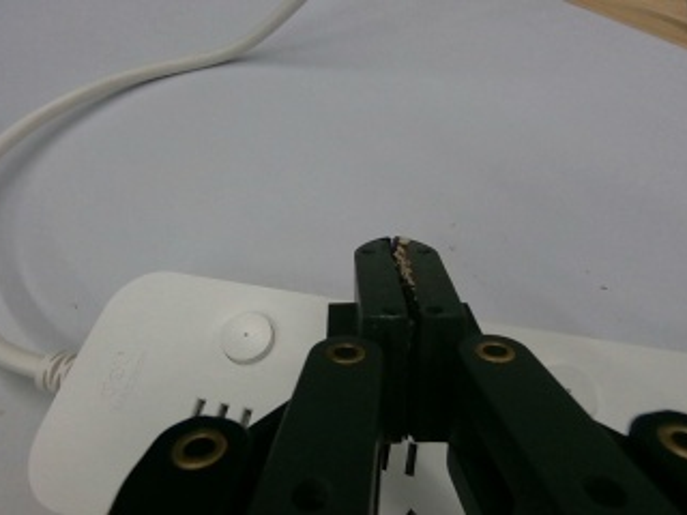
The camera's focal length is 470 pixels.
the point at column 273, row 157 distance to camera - 21 cm
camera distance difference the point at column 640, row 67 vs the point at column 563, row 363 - 11 cm
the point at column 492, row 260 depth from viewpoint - 17 cm
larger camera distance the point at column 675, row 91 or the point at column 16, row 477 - the point at column 675, row 91
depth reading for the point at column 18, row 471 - 14 cm
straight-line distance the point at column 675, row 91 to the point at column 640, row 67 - 2 cm
